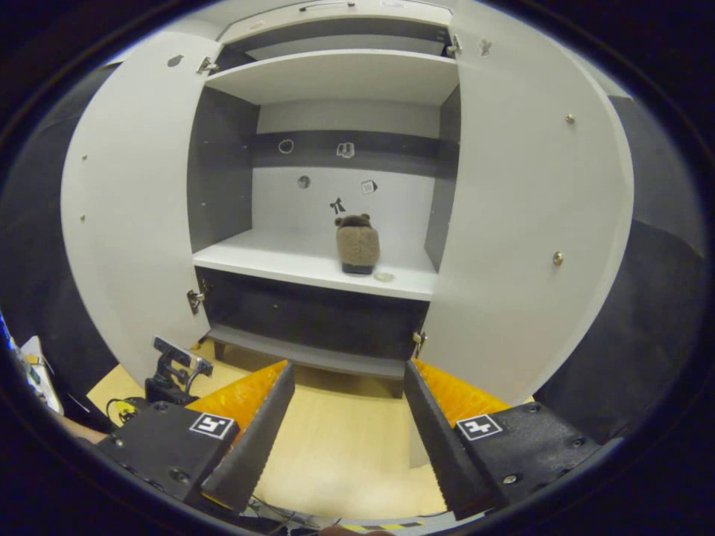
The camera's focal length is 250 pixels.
For the log: distance between the surface at (288, 119) and the surface at (313, 158)?
a) 166 mm b) 91 mm

a)

For the log: distance between the surface at (211, 361) and the surface at (364, 423)?
a) 263 mm b) 404 mm c) 172 mm

b)

For the log: distance between the surface at (300, 242) and the surface at (240, 397)?
a) 298 mm b) 501 mm

b)

From where this photo was taken, how far away is the surface at (211, 361)?
a) 953 mm b) 476 mm c) 238 mm d) 119 mm

b)

Guess how far the surface at (342, 252) is from the lens.
a) 53 mm b) 397 mm c) 104 mm d) 203 mm

b)

Please report the distance between the lens and the surface at (300, 242).
a) 313 mm b) 174 mm c) 562 mm

c)

please estimate depth for the surface at (240, 397)
a) 202 mm b) 88 mm c) 133 mm d) 306 mm

b)

Relative to the camera, is the surface at (313, 158) farther off than the surface at (364, 423)?
a) Yes b) No

a)

